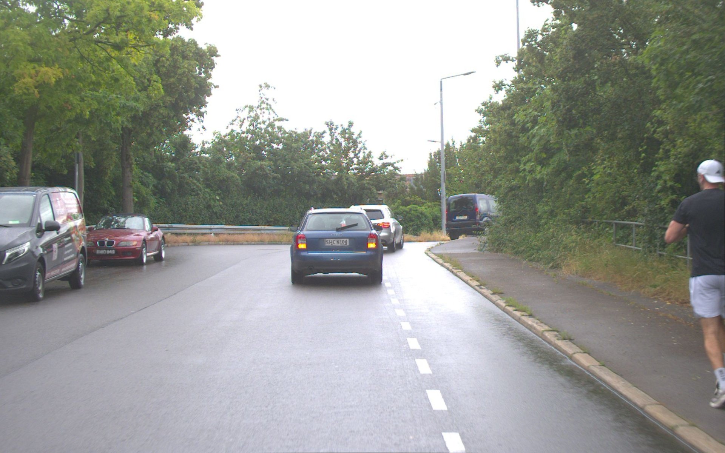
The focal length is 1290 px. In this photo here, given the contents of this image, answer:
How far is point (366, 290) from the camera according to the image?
2322cm

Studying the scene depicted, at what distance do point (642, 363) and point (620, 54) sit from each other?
9.87m

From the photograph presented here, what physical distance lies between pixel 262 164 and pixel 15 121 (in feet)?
98.8

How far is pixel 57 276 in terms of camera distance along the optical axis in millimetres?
21471

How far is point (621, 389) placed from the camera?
10.9m

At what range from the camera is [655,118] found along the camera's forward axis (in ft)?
69.0

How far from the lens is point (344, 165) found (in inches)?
2390

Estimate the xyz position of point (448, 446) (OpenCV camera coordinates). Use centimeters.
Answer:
(58, 145, 842)

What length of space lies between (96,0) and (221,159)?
28811 millimetres

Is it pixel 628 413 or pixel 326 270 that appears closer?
pixel 628 413

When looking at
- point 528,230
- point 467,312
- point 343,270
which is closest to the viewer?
point 467,312

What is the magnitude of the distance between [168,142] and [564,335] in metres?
38.6

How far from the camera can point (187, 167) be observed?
54166 mm

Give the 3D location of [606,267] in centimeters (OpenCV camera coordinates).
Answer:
(459, 83, 2405)

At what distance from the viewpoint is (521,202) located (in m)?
41.2

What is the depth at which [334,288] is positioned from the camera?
23571 mm

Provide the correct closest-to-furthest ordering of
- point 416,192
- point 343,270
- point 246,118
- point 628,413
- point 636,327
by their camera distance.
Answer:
point 628,413 → point 636,327 → point 343,270 → point 246,118 → point 416,192

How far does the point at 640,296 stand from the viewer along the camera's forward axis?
1955 centimetres

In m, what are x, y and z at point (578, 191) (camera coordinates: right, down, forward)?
(4.67, -0.65, 27.73)

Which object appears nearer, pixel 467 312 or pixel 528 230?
pixel 467 312

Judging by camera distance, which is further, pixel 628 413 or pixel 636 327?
pixel 636 327

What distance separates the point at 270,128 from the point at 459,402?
5046cm

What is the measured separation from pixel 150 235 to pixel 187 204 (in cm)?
2124
